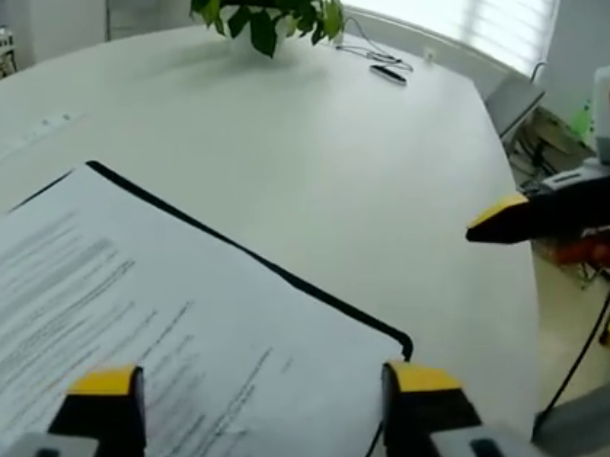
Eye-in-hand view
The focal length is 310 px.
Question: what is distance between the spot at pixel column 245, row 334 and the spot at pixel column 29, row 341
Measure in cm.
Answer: They're about 12.5cm apart.

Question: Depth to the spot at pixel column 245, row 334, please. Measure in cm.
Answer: It's 15.0cm away.

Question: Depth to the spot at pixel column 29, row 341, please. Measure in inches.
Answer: Estimated at 4.3in.

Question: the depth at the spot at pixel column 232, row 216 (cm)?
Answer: Close to 22.9cm.

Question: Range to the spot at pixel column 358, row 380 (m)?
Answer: Roughly 0.142m from the viewpoint.

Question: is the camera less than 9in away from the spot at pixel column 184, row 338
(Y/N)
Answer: Y

